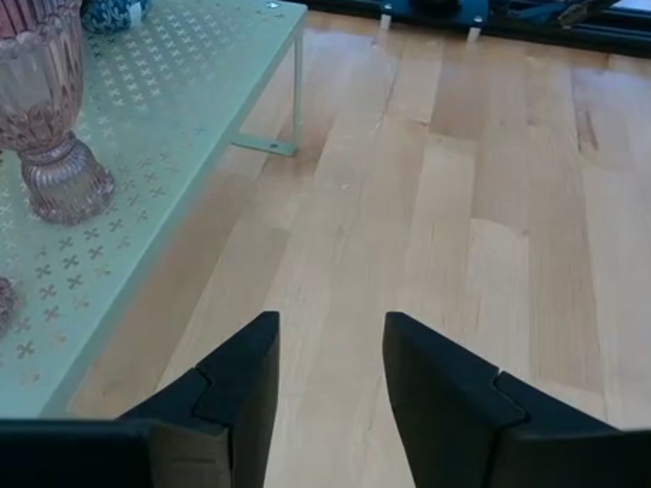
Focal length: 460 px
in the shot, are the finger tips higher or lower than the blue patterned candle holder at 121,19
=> lower
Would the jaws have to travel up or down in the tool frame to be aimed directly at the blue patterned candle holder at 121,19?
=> up
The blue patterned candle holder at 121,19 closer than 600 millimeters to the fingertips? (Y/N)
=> Y
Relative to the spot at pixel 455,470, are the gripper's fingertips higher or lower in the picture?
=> higher
